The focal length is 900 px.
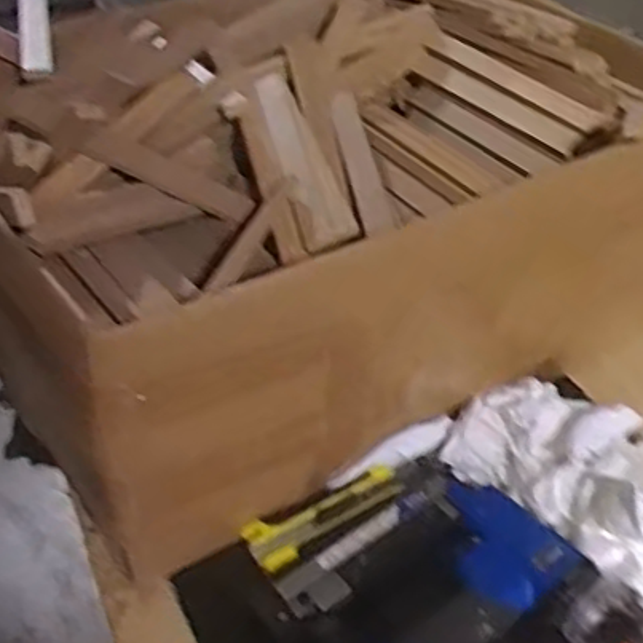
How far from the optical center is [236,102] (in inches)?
26.47

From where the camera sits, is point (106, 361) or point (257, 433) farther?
point (257, 433)

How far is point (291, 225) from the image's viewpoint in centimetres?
60.4

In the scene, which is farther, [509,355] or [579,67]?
[579,67]

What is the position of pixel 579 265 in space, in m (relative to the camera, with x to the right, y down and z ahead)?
(0.187, -0.040, 0.646)

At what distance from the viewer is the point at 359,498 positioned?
63.5 centimetres

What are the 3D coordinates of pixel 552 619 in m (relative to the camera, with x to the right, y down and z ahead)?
(0.148, 0.191, 0.570)

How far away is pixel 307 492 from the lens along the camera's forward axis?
632 mm

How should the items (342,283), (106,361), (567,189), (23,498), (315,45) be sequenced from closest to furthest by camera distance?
1. (106,361)
2. (342,283)
3. (567,189)
4. (315,45)
5. (23,498)

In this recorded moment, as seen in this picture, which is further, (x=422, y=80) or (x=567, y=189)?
(x=422, y=80)

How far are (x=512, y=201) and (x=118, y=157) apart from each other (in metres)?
0.27

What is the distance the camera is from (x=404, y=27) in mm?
770

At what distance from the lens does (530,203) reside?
576 mm

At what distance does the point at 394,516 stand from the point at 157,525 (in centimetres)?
16.1

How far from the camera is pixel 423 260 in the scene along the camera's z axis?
21.15 inches

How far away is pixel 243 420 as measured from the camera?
1.778 ft

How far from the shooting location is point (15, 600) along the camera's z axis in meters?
1.43

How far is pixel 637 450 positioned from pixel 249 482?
0.902 ft

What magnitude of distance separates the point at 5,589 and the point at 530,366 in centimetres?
108.5

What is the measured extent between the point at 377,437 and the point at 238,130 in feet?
0.84

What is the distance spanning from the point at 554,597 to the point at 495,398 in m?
0.16

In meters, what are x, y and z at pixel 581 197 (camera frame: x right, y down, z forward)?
(0.174, -0.083, 0.598)

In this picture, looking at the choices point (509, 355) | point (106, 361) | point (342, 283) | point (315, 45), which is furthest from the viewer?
point (315, 45)
